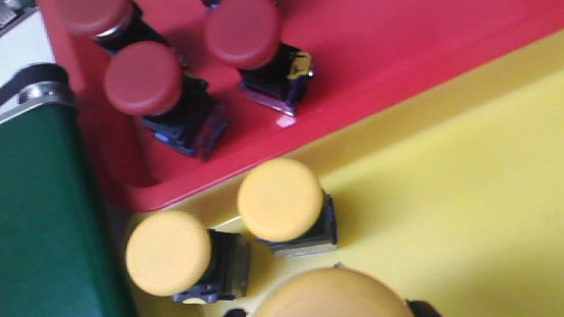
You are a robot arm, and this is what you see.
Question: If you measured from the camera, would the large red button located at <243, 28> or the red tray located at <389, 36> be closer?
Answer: the large red button

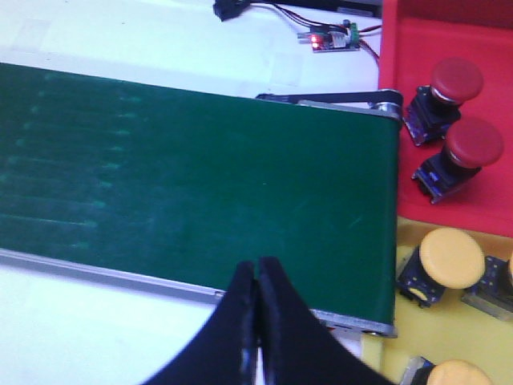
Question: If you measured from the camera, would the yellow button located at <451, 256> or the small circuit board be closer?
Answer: the yellow button

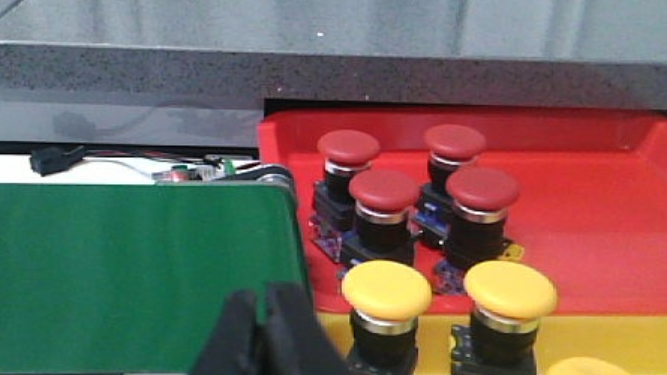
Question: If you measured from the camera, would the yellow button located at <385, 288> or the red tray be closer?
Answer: the yellow button

